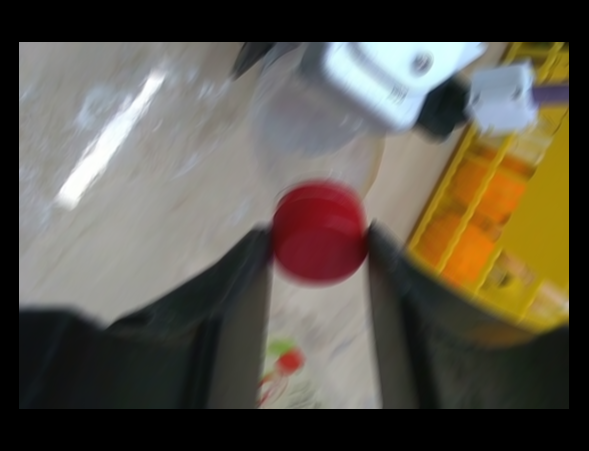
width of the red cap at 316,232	3 cm.
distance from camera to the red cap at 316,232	14 cm.
